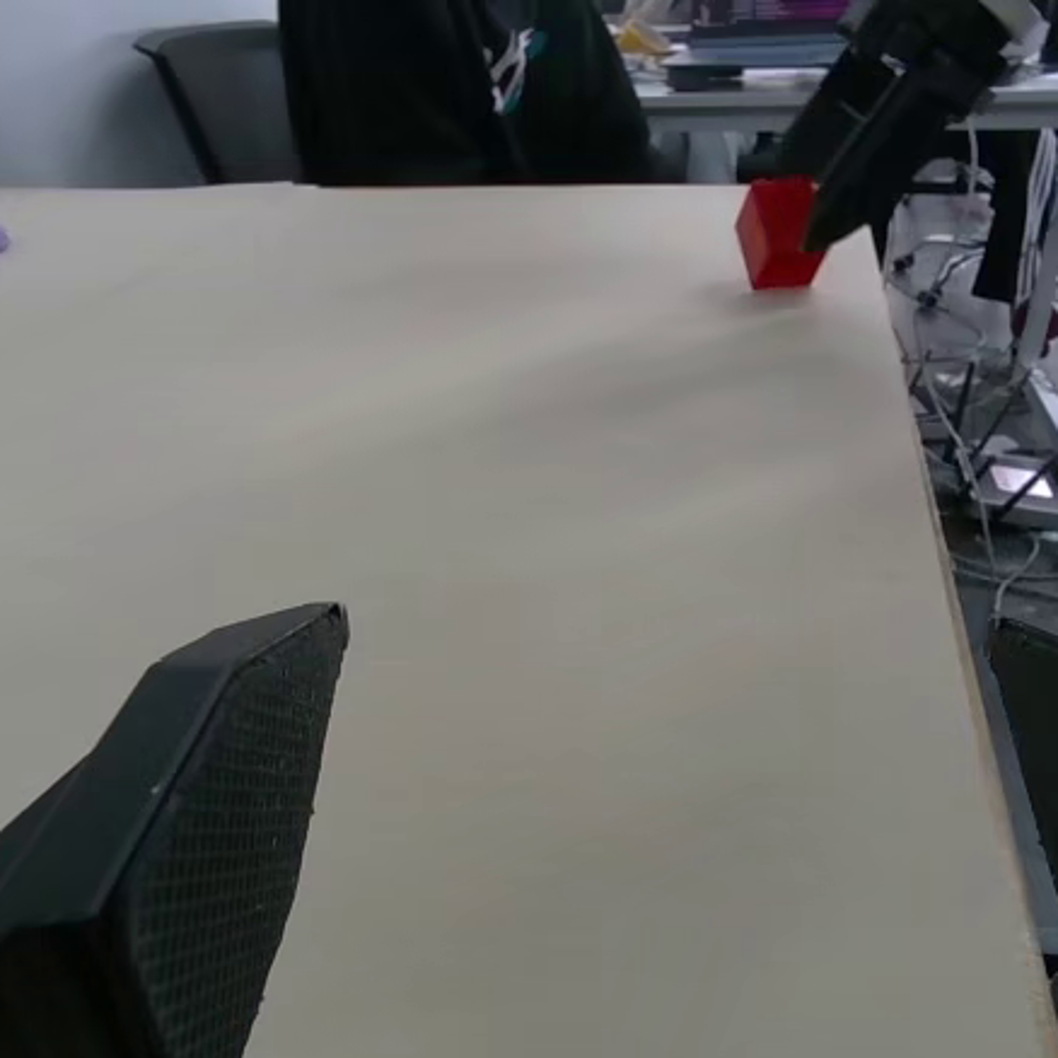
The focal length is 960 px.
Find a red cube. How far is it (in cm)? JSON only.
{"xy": [776, 235], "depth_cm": 42.7}
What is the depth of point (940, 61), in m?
0.39
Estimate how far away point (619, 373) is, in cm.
38.6
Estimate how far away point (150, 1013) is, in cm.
6.1
